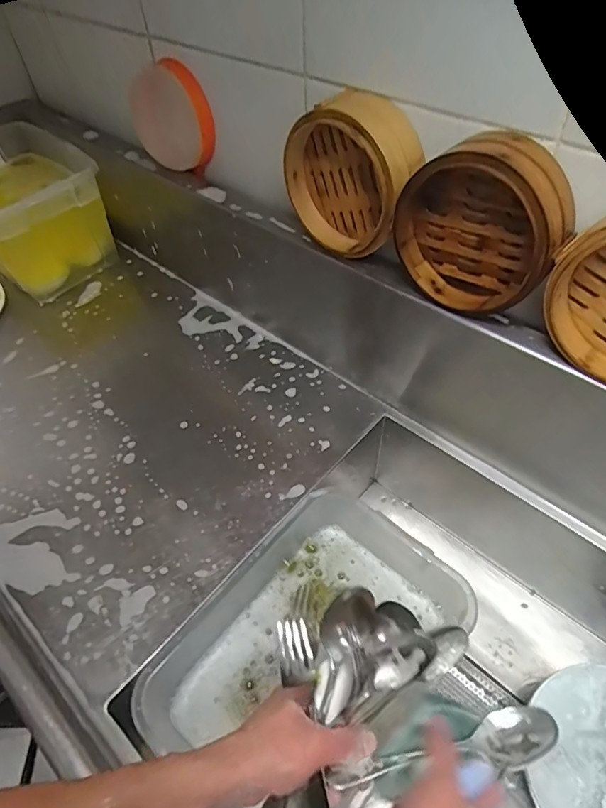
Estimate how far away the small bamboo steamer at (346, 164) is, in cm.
55.7
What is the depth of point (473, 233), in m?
0.450
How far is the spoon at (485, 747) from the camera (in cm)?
39.2
